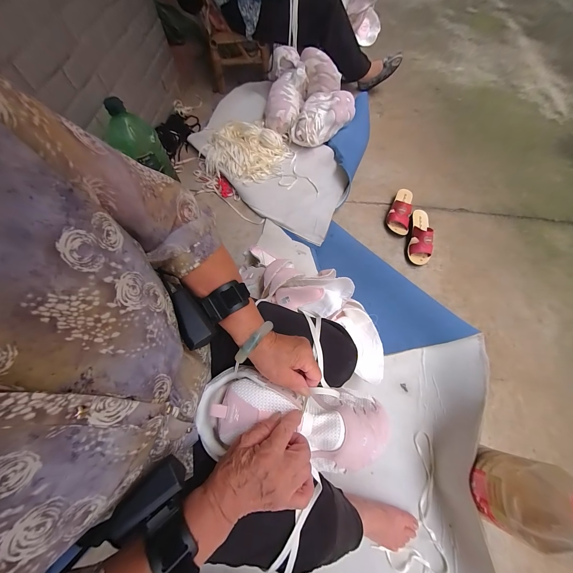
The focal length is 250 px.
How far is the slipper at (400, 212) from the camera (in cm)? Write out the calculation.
Edge pixels: (404, 188), (396, 234)
Actual size parallel to the image plane ≈ 18.7 cm
Apparent size = √((404 - 396)² + (234 - 188)²) = 47 px
Depth = focal length × actual size / apparent size = 250 × 18.7 / 47 = 99.5 cm
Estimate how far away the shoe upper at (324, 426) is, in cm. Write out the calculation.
Edge pixels: (196, 412), (388, 432)
Actual size parallel to the image plane ≈ 27.3 cm
Apparent size = √((388 - 196)² + (432 - 412)²) = 193 px
Depth = focal length × actual size / apparent size = 250 × 27.3 / 193 = 35.4 cm
